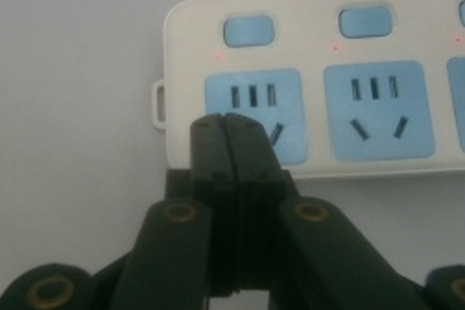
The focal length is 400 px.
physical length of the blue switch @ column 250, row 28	1.8 centimetres
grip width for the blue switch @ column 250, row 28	1.2 centimetres
